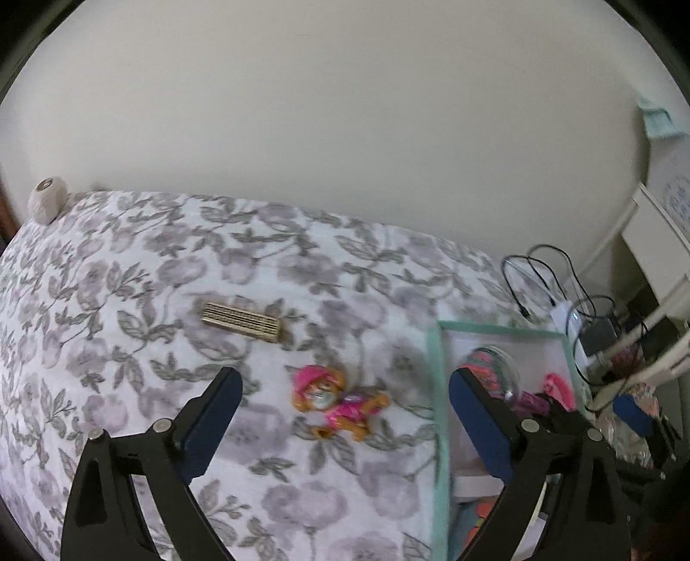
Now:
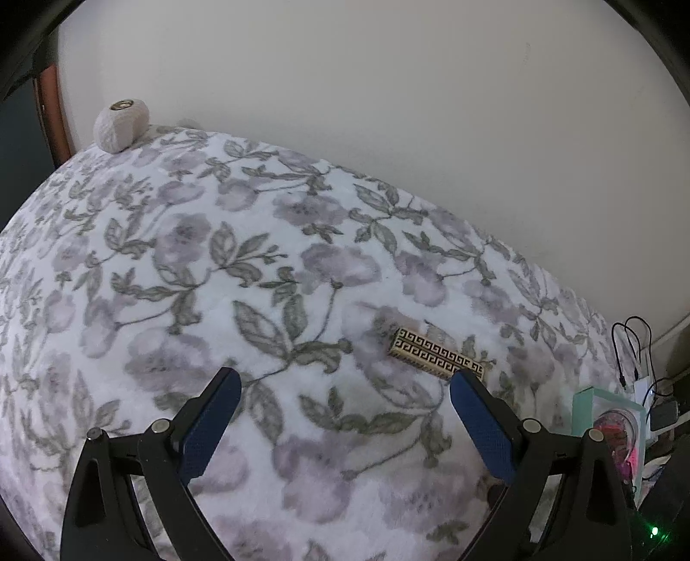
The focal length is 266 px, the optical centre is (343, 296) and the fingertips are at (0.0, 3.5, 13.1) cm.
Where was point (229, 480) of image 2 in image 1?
[118, 424]
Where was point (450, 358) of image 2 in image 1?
[251, 319]
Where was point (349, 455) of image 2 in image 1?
[180, 397]
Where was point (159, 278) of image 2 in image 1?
[80, 308]
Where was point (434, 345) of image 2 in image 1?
[237, 311]
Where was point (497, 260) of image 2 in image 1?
[324, 231]
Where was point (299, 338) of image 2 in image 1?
[152, 325]
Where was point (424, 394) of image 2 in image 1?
[232, 349]
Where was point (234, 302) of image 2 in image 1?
[118, 311]
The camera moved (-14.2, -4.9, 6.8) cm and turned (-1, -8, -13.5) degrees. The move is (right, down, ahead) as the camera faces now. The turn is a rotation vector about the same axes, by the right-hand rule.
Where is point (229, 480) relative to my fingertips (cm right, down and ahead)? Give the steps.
In image 1: (118, 424)
Lens distortion: too large to triangulate
Depth ≈ 12.7 cm
Right of the camera ≈ -7.2 cm
Down from the camera ≈ 11.6 cm
Offset = (right, down, depth) - fingertips = (-7.2, 11.6, 12.7) - (0.0, 3.5, 13.1) = (-7.2, 8.1, -0.4) cm
Would the fingertips close on that exact spot? no
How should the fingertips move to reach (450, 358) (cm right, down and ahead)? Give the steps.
In image 1: (251, 319)
Lens distortion: too large to triangulate
Depth ≈ 18.5 cm
Right of the camera ≈ 8.0 cm
Down from the camera ≈ 4.7 cm
Offset = (right, down, depth) - fingertips = (8.0, 4.7, 18.5) - (0.0, 3.5, 13.1) = (8.0, 1.2, 5.4) cm
Would the fingertips close on that exact spot? no
